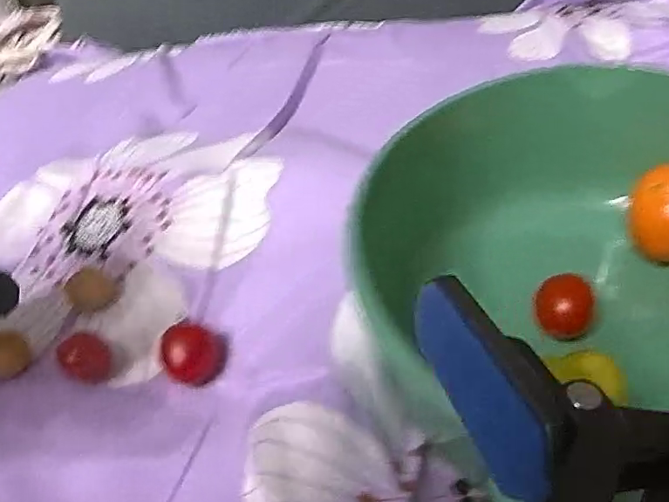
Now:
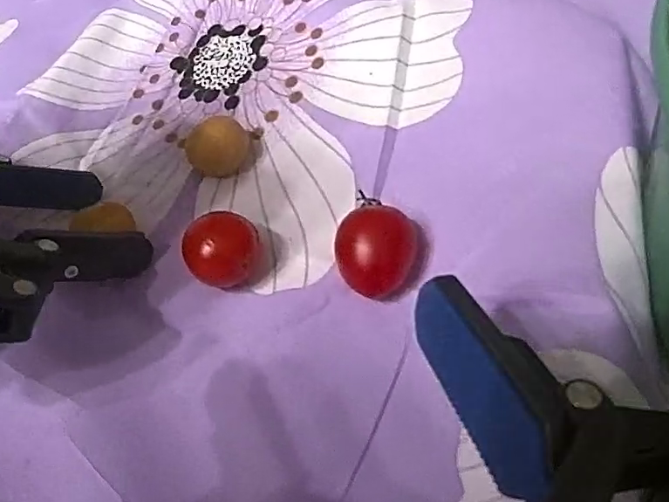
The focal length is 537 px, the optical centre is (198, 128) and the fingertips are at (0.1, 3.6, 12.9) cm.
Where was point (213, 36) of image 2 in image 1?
[92, 206]
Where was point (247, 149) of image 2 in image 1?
[111, 291]
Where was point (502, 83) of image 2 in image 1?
[297, 229]
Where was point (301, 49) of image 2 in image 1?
[154, 215]
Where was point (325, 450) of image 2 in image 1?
[149, 486]
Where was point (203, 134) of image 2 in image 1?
[81, 281]
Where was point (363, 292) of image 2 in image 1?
[181, 382]
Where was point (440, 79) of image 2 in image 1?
[252, 230]
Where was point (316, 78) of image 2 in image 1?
[163, 236]
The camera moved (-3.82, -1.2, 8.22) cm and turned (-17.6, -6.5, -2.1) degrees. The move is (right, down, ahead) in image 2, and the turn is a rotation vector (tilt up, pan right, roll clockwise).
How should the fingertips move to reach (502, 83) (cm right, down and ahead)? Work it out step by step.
Match in image 1: (297, 229)
Lens distortion: too large to triangulate
Depth by eye: about 18.5 cm
Right of the camera: about 11.9 cm
Down from the camera: about -1.8 cm
Offset = (right, down, depth) - fingertips = (11.9, -1.8, 18.5) - (0.1, 3.6, 12.9) = (11.8, -5.4, 5.6) cm
Would the fingertips close on that exact spot? no
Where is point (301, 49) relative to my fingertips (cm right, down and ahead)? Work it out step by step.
Match in image 1: (154, 215)
Lens distortion: small
With the camera's turn undone = (154, 215) rotated by (17.6, 6.5, 2.1) degrees = (215, 48)
Parallax in x = 215 - 301 = -86 px
Pixels from centre = 215 - 198 = 17 px
Depth = (focal length * move right - pixels from centre * move ahead) / parallax = (537 * (-3.82) - 17 * 8.22) / (-86) = (-2051.34 - 139.74) / (-86) = -2191.08 / (-86) = 25.5 cm
Right of the camera = (x - centre x) * depth / focal length = (301 - 198) * 25.5 / 537 = 4.9 cm
Down from the camera = (y - centre y) * depth / focal length = (49 - 128) * 25.5 / 537 = -3.8 cm
Offset = (right, down, depth) - fingertips = (4.9, -3.8, 25.5) - (0.1, 3.6, 12.9) = (4.8, -7.4, 12.6) cm
Would the fingertips close on that exact spot? no
